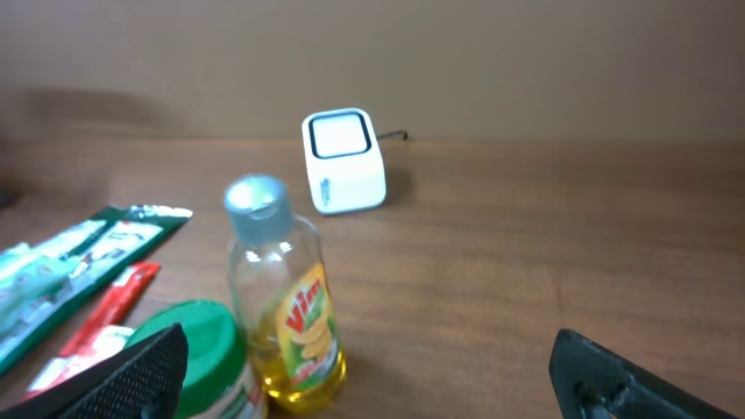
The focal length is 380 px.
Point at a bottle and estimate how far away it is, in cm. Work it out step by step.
Position in the image: (281, 295)
Edge pixels: (233, 303), (326, 283)
Size in pixels = √((326 − 233)² + (303 − 283)²) = 95 px
Real size ≈ 5.4 cm
Depth = focal length × real size ÷ size in pixels = 380 × 5.4 ÷ 95 = 21.6 cm
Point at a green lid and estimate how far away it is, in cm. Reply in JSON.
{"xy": [203, 315], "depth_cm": 23.0}
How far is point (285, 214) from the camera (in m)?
0.192
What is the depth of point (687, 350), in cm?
27.2
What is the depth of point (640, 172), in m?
0.480
